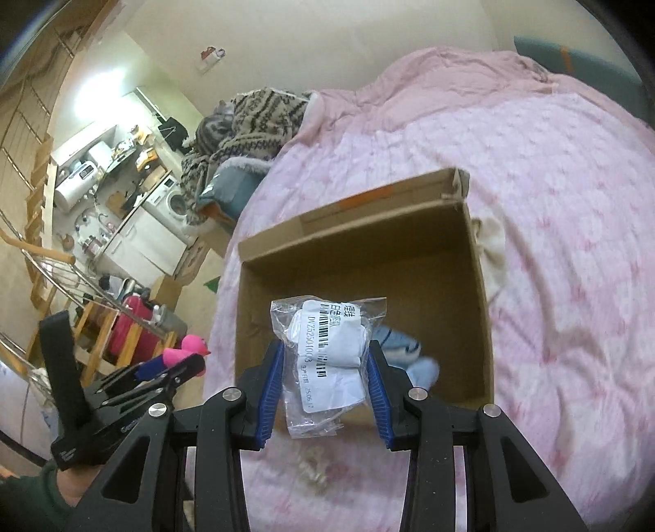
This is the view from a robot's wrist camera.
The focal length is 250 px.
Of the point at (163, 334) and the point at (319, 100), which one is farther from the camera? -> point at (163, 334)
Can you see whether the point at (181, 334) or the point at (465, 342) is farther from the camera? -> point at (181, 334)
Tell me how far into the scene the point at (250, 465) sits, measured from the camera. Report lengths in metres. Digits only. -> 0.295
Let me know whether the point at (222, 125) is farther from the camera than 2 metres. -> nope
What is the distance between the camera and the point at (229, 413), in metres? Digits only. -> 0.070
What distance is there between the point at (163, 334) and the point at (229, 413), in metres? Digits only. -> 1.717
